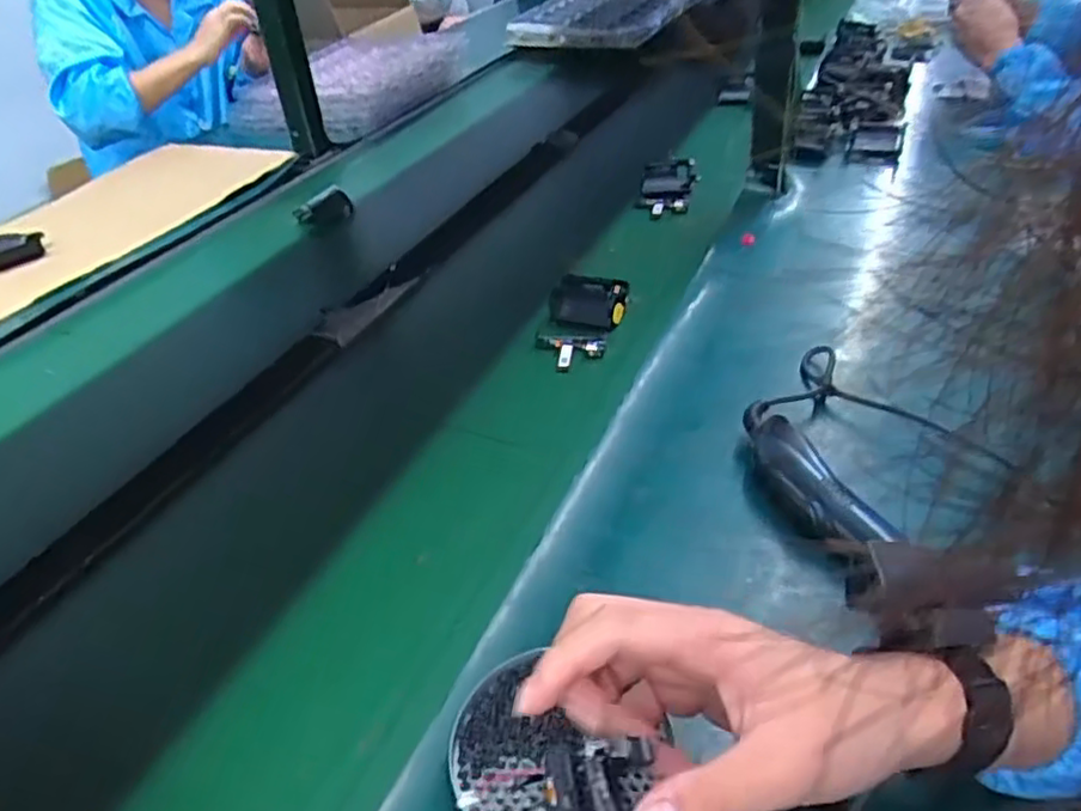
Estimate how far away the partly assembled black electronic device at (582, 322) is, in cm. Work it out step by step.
Edge pixels: (596, 276), (565, 372)
Actual size ≈ 9.7 cm
Size in the image = √((596 - 565)² + (372 - 276)²) = 101 px
Focal length ≈ 770 px
Distance from the camera = focal length · actual size / size in the image = 770 · 9.7 / 101 = 74.0 cm
